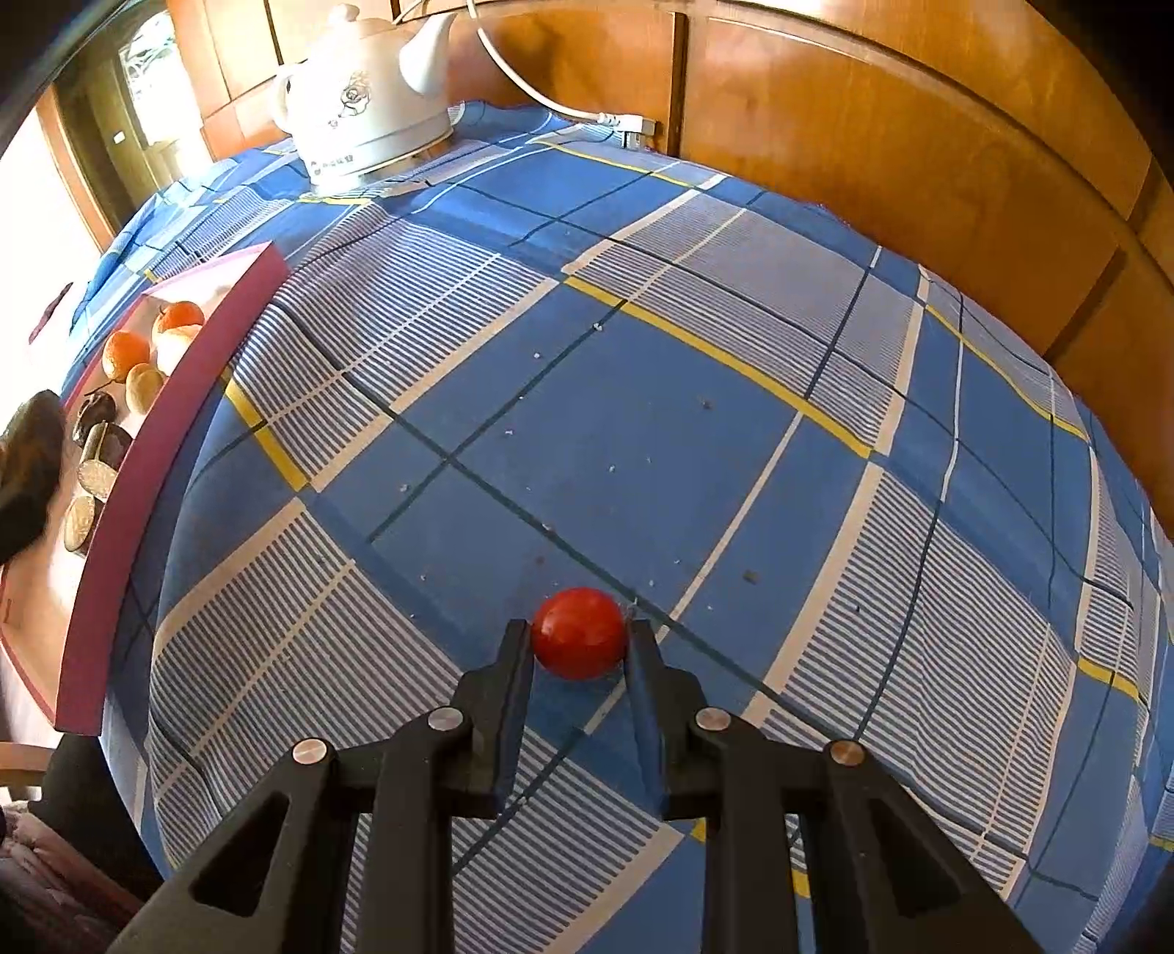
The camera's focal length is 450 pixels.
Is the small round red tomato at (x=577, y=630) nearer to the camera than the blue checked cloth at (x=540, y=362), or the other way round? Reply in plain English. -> Of the two, the blue checked cloth at (x=540, y=362) and the small round red tomato at (x=577, y=630), the one nearest the camera is the small round red tomato.
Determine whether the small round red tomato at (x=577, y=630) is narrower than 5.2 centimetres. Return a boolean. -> true
